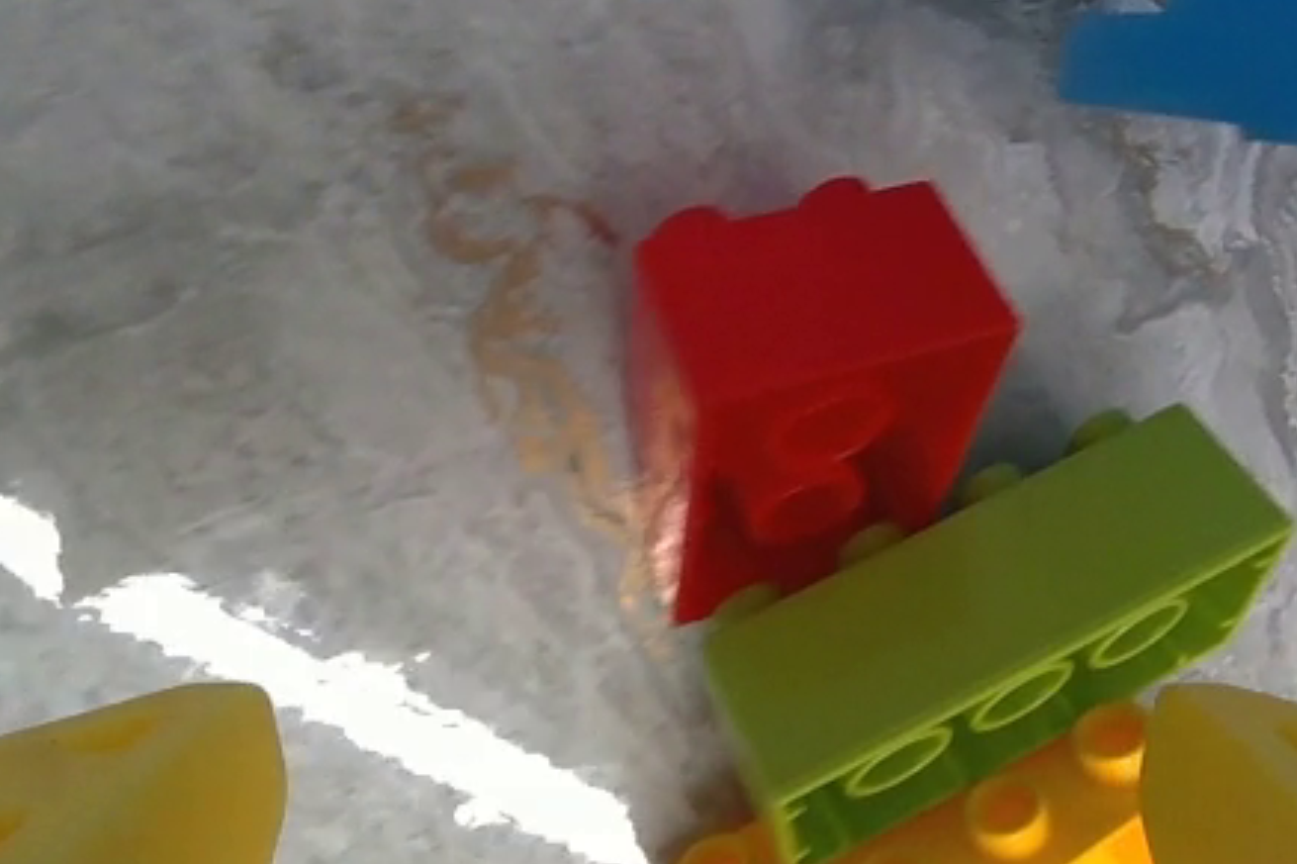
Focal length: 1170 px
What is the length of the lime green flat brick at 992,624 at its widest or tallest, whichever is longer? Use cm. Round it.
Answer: Roughly 6cm.
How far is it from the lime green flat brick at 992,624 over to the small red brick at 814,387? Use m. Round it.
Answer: About 0.04m, straight-line.
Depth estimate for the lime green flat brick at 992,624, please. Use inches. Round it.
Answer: Its depth is about 5in.
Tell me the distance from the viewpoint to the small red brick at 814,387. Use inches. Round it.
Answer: It's 4in away.
